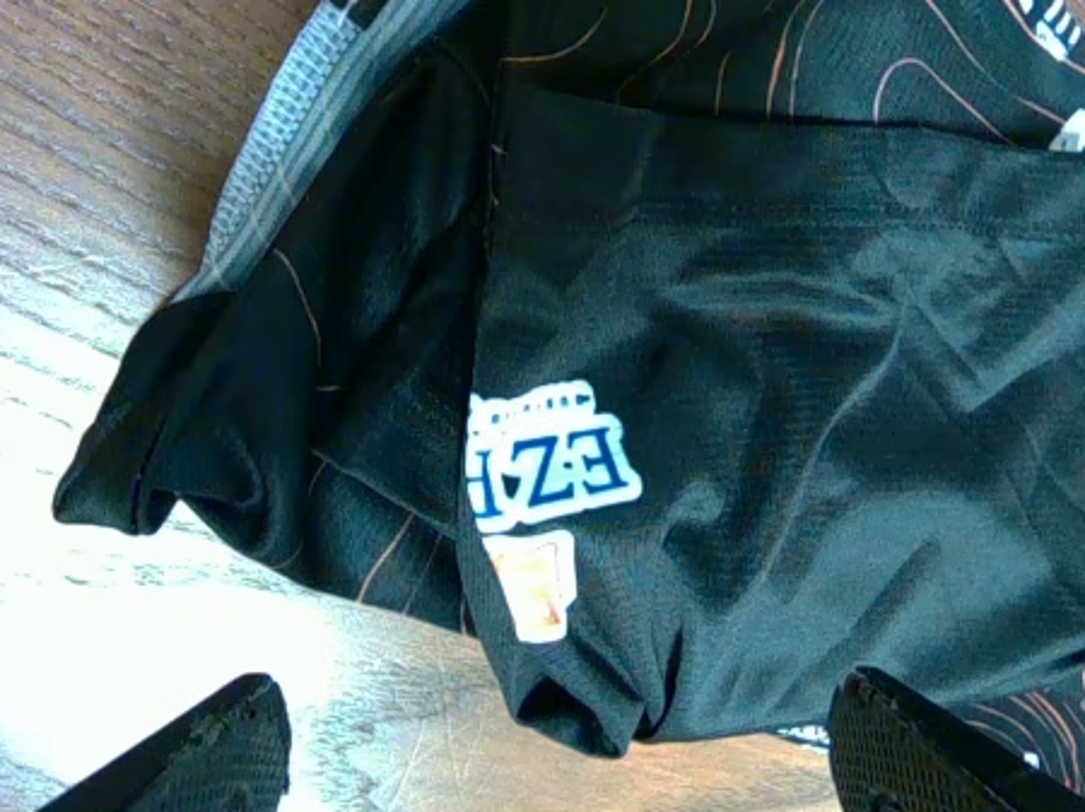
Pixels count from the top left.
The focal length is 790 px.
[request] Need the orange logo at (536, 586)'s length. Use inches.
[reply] 0.7 in
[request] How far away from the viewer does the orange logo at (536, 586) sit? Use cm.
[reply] 13.3 cm
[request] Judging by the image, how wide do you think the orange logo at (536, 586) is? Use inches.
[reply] 0.5 in
